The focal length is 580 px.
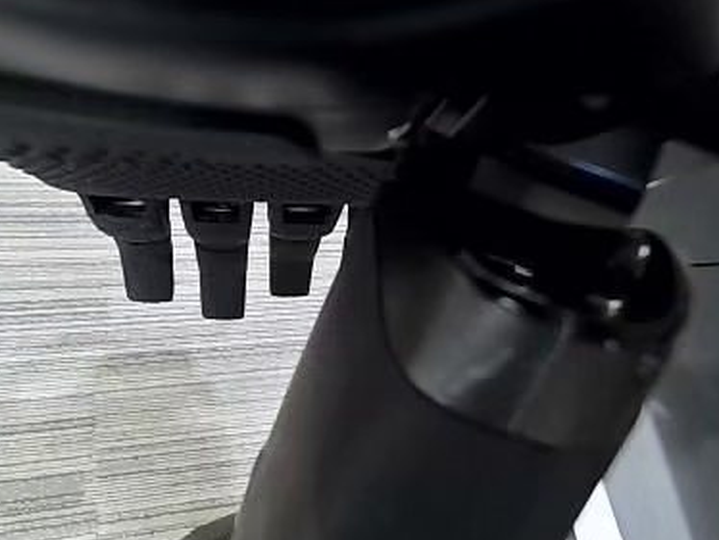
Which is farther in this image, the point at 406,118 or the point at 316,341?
the point at 316,341

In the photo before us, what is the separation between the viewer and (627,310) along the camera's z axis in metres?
0.083

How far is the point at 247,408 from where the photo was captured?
0.658 m

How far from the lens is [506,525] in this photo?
0.089 metres

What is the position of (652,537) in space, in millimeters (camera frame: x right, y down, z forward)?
(274, 254, 571)

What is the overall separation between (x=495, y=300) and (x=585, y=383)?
16 mm

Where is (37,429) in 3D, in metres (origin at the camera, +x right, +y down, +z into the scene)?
(-0.342, 0.169, 0.573)

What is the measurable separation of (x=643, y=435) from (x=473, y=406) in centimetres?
60.4

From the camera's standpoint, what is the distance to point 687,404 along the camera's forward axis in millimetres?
640

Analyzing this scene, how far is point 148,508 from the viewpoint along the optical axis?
582 millimetres

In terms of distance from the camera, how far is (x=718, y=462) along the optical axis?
627mm

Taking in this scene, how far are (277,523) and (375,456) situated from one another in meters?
0.029

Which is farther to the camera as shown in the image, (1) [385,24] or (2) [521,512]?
(2) [521,512]

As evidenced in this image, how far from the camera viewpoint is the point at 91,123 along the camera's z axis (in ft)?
0.227

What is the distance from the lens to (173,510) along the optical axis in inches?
23.21

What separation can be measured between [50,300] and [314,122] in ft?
2.158

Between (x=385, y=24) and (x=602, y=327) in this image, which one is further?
(x=602, y=327)

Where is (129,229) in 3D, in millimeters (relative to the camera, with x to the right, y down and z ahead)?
(-49, -9, 120)

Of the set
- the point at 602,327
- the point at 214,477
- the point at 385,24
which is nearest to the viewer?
the point at 385,24

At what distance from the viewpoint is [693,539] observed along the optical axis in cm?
58.4

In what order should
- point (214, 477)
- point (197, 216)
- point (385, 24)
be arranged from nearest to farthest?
point (385, 24) < point (197, 216) < point (214, 477)

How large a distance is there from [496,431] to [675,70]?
1.92 inches
